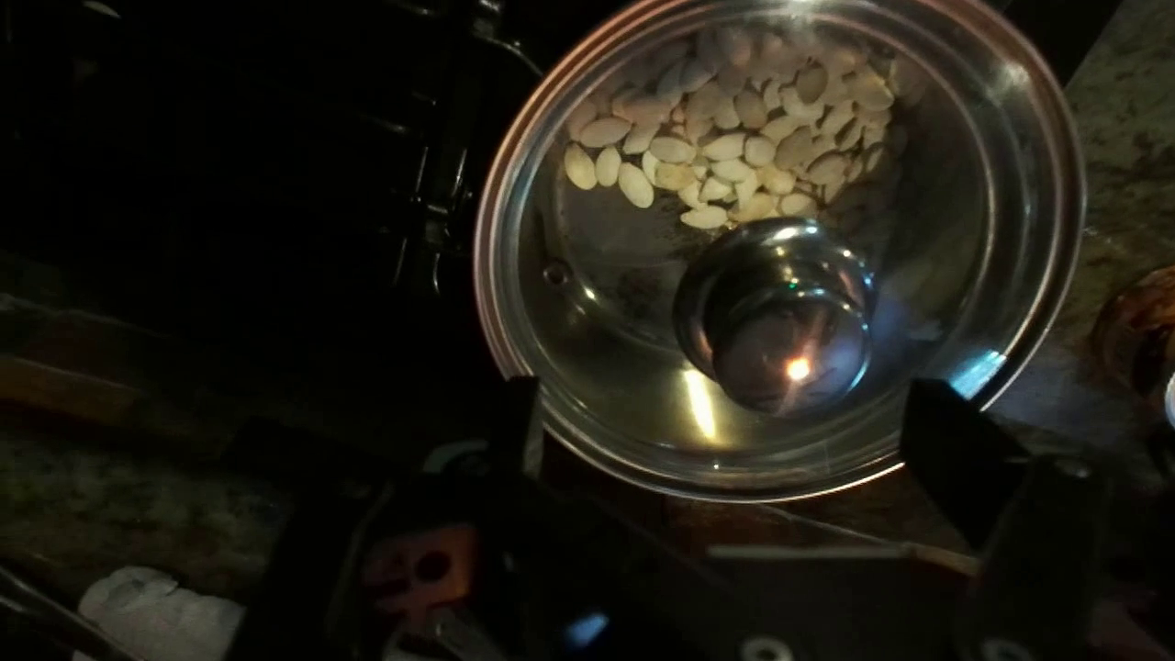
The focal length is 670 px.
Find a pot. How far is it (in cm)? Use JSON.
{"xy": [703, 93], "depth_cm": 27.6}
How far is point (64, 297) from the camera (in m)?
0.400
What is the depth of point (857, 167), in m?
0.287
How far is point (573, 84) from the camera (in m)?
0.195
